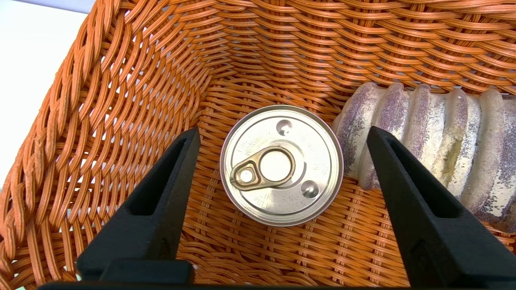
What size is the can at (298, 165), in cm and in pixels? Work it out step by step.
Physical size ≈ 6.9 cm
Edges: (219, 165), (343, 165)
Size in the image = 343 - 219 = 124 px
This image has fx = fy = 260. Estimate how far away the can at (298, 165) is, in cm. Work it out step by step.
Distance from the camera = focal length · physical size / size in the image = 260 · 6.9 / 124 = 14.5 cm
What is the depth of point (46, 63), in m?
0.230
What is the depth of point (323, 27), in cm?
14.4
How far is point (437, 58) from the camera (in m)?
0.140
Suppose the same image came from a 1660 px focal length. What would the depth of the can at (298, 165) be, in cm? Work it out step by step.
Distance from the camera = focal length · physical size / size in the image = 1660 · 6.9 / 124 = 92.4 cm
